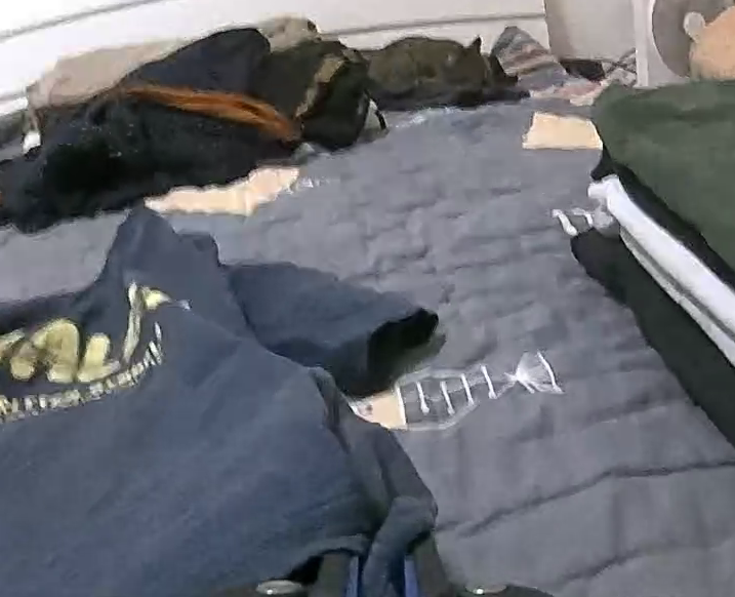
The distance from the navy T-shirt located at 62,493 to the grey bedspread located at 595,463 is 0.262 m.
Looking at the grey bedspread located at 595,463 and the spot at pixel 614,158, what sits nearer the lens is the grey bedspread located at 595,463.
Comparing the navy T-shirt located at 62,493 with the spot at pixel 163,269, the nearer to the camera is the navy T-shirt located at 62,493.
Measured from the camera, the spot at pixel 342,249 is 0.705 m away.
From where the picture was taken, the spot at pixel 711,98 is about 0.467 m away.
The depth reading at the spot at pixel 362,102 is 1.203 m.
